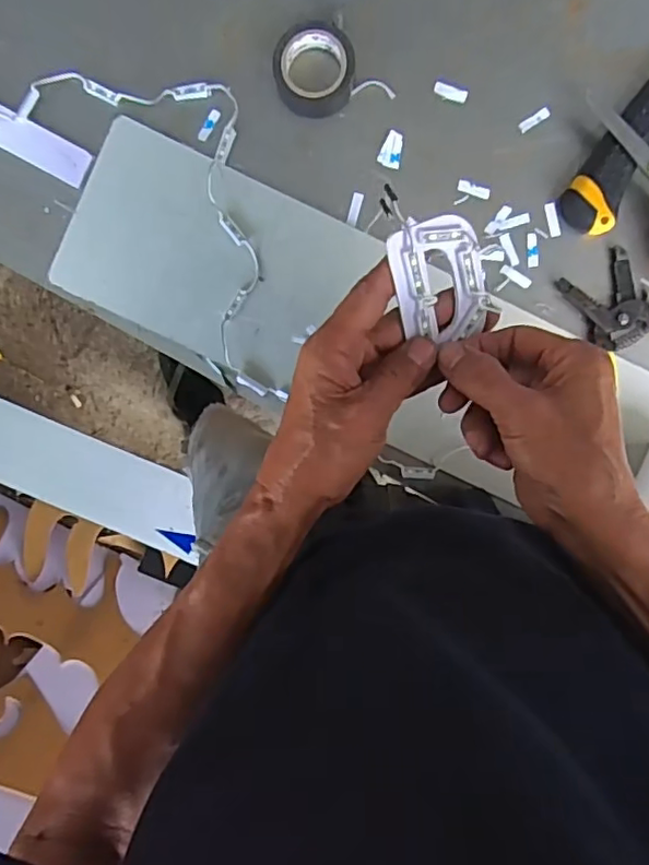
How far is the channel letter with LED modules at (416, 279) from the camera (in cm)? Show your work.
Endpoints: (426, 220), (454, 341)
True size ≈ 6.9 cm
Apparent size = √((454 − 426)² + (341 − 220)²) = 124 px
Focal length ≈ 630 px
Depth = focal length × true size / apparent size = 630 × 6.9 / 124 = 35.1 cm
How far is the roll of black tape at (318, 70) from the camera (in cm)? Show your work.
Endpoints: (313, 22), (313, 118)
True size ≈ 7.1 cm
Apparent size = 118 − 22 = 96 px
Depth = focal length × true size / apparent size = 630 × 7.1 / 96 = 46.6 cm
